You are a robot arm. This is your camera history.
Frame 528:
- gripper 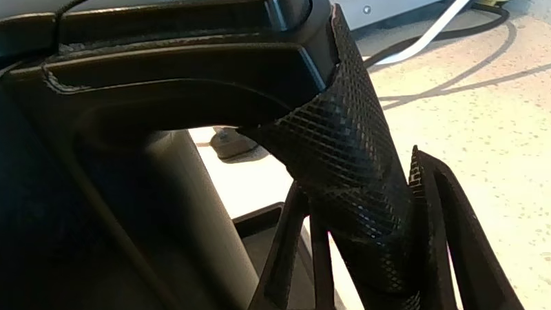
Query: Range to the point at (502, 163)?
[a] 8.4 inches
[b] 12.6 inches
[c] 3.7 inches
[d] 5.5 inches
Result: [b]
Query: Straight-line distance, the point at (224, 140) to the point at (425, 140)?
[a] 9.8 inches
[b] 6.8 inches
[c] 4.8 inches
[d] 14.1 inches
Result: [b]
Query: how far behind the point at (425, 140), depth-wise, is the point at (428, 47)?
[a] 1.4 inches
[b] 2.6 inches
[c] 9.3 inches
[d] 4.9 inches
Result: [d]
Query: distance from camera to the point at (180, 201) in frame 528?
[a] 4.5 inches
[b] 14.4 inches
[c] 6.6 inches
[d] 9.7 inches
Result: [a]
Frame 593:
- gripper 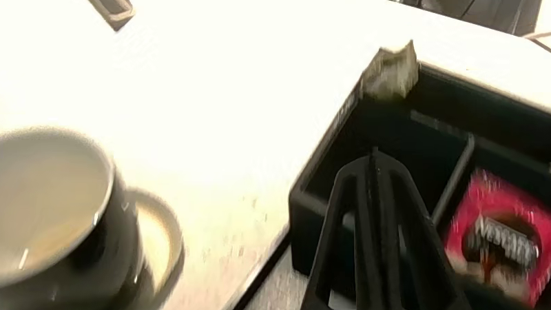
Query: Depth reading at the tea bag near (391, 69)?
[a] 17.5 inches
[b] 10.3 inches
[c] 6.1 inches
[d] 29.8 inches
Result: [b]
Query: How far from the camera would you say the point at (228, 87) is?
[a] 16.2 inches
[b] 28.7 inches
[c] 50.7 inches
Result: [a]
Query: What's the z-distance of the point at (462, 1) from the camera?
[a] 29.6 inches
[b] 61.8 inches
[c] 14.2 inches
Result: [b]
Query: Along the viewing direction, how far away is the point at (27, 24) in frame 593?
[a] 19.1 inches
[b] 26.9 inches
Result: [a]
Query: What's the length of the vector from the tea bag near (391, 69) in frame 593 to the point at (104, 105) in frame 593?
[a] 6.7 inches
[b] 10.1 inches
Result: [b]
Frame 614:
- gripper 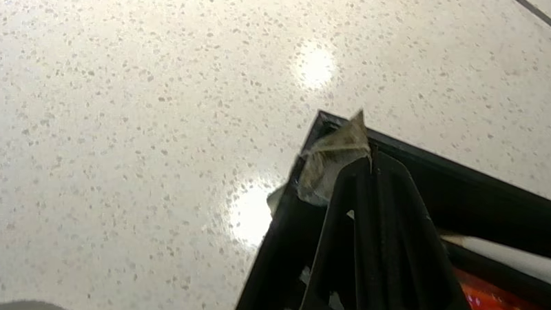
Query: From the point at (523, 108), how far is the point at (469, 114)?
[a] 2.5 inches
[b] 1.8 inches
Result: [b]
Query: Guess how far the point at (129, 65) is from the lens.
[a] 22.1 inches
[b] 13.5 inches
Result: [b]
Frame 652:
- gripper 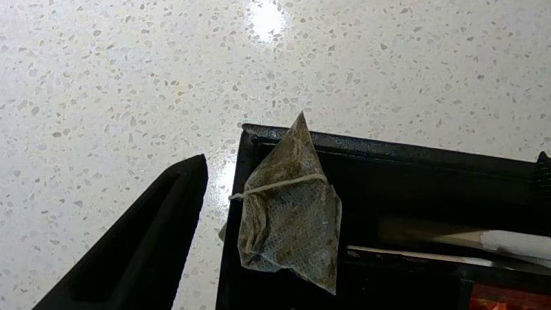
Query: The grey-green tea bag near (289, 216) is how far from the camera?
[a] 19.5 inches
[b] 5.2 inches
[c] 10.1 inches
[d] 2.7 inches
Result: [b]
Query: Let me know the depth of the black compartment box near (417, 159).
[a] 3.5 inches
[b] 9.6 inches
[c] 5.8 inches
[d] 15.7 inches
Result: [c]
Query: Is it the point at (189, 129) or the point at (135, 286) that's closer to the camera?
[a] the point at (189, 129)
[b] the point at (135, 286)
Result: [b]
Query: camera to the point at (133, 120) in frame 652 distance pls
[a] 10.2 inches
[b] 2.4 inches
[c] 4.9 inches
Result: [a]
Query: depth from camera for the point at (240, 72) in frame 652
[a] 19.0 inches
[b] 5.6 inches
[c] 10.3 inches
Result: [c]
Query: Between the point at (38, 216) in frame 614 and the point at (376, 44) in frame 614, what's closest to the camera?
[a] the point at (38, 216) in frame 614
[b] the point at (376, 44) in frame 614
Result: [a]
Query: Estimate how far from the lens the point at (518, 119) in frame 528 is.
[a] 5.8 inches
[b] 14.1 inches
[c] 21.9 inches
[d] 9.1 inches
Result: [b]
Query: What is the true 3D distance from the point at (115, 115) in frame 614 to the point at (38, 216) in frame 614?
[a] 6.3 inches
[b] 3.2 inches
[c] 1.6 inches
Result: [b]
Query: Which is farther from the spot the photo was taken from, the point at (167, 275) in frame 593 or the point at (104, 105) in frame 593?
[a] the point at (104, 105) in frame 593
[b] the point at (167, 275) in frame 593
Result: [a]
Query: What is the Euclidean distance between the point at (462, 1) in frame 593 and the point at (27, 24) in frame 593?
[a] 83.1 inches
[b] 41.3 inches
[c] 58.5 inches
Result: [c]
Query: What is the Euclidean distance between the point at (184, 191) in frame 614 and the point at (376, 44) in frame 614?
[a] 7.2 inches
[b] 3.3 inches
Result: [a]
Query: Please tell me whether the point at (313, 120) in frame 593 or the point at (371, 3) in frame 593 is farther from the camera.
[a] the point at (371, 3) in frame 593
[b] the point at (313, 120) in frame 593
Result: [a]
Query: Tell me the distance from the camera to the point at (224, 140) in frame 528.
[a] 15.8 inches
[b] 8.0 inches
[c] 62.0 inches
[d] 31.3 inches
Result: [a]
